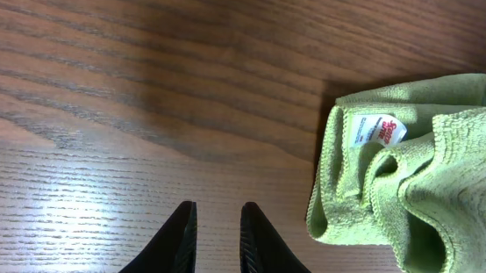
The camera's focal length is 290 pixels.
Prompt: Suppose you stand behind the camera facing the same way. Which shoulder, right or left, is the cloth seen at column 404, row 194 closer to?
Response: Right

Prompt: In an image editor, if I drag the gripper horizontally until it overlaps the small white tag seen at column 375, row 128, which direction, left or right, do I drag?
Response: Right

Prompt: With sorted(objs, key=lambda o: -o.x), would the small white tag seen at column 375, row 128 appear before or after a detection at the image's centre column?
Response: Before

